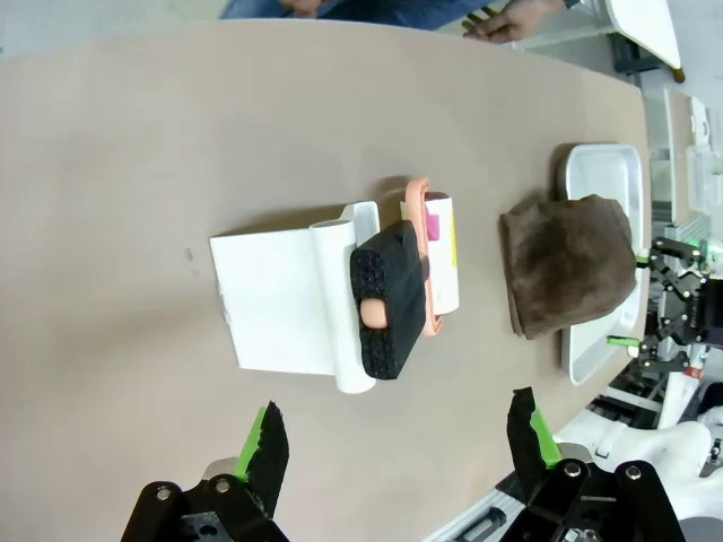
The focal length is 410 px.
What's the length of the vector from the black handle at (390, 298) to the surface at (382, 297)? About 0.6cm
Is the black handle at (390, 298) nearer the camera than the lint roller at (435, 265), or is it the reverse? The black handle
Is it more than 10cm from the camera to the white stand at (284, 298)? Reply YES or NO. YES
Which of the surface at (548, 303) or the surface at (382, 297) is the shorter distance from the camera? The surface at (382, 297)
